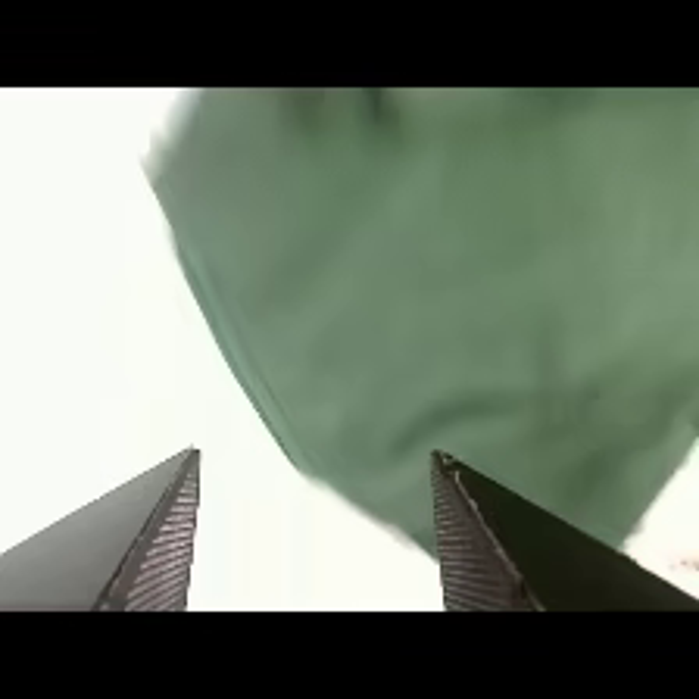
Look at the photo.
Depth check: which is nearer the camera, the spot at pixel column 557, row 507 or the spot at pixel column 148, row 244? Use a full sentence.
Measured from the camera, the closer of the spot at pixel column 557, row 507 and the spot at pixel column 148, row 244 is the spot at pixel column 148, row 244.
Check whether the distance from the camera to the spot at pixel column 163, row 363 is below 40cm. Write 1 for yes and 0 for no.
1
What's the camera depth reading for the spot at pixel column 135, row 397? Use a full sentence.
Seen from the camera, the spot at pixel column 135, row 397 lies at a depth of 25.9cm.
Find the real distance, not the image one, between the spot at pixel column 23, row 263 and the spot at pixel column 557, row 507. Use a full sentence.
From the spot at pixel column 23, row 263 to the spot at pixel column 557, row 507 it is 31.7cm.
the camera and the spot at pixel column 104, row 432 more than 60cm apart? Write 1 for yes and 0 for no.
0
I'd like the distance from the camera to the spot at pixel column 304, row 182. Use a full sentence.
The spot at pixel column 304, row 182 sits 23.0cm from the camera.
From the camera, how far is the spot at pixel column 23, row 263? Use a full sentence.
From the lens, the spot at pixel column 23, row 263 is about 21.7cm away.
